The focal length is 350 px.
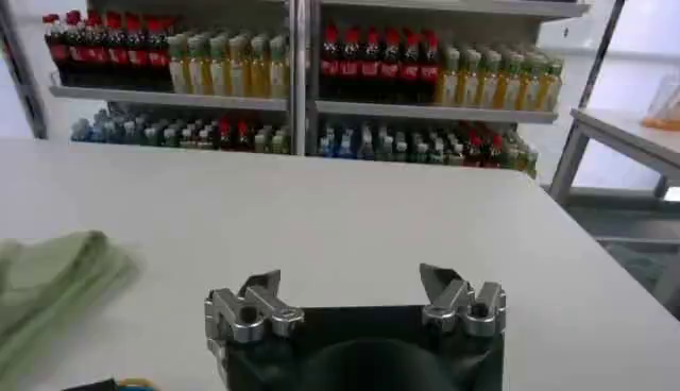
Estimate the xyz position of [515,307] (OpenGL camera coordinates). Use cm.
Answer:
(16.5, -10.1, -33.6)

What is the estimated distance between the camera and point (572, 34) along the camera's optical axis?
1575 mm

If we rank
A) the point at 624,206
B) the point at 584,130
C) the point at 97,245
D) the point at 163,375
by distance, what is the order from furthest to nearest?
the point at 624,206, the point at 584,130, the point at 97,245, the point at 163,375

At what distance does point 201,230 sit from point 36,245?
0.540 ft

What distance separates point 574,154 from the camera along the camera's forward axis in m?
1.169

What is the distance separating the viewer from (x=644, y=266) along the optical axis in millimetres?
1283

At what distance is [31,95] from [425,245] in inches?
96.19

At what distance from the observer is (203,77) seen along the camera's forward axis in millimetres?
1265

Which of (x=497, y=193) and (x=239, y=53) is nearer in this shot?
(x=497, y=193)

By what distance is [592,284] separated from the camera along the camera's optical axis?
0.373 m

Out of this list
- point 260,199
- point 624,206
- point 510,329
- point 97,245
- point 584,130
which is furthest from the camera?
point 624,206

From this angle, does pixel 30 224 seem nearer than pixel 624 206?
Yes

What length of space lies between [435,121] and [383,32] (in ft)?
1.466

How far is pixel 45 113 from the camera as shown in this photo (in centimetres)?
196.8

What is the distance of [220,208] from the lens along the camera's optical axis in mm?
466

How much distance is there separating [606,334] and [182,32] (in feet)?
5.122

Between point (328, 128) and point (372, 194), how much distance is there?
3.196 ft

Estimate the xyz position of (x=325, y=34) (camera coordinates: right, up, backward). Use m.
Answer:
(-0.066, 0.587, -1.229)

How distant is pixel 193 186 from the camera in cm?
51.8

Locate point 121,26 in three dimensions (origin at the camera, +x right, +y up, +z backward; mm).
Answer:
(-788, 623, -1231)

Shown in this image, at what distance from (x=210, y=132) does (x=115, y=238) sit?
1070 mm

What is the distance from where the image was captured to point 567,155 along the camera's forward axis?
119.2 cm

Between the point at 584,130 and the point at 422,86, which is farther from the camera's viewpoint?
the point at 422,86
